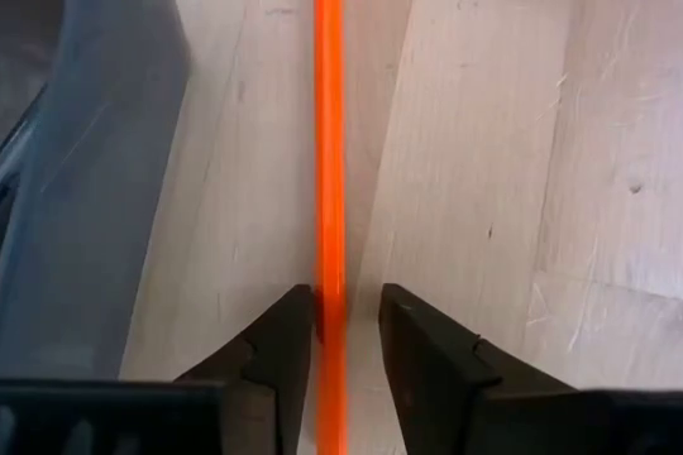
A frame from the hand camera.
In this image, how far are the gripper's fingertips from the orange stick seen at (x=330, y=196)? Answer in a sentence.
Distance from the claw tips to the orange stick seen at (x=330, y=196) is estimated at 3.0 centimetres.
